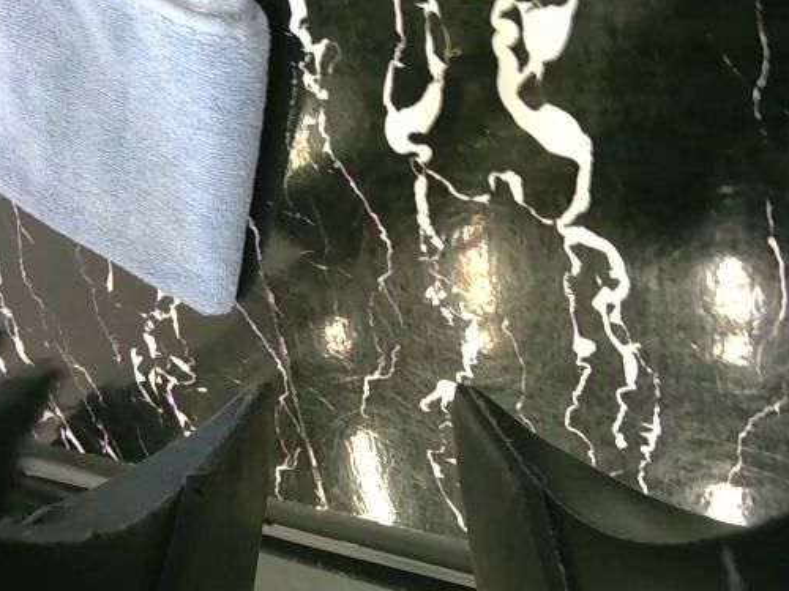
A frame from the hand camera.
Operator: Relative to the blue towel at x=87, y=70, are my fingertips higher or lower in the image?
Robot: lower
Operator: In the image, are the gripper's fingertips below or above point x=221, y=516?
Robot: above
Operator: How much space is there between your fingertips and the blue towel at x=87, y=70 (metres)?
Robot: 0.170
